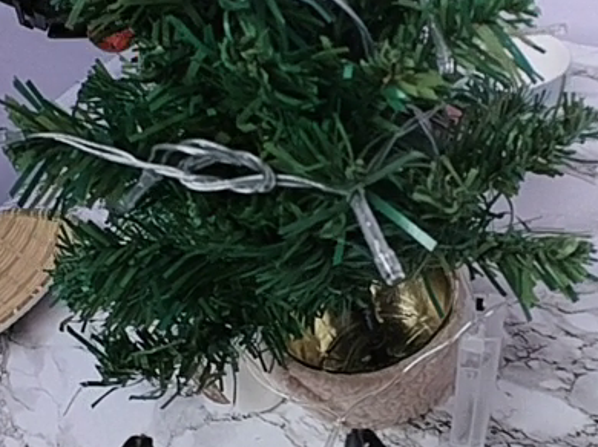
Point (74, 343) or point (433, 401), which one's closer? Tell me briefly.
Looks like point (433, 401).
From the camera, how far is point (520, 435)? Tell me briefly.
It's 9.6 inches away.
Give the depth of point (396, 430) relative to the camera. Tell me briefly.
I'd estimate 10.6 inches.
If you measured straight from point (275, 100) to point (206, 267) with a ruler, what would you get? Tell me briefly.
I get 2.9 inches.
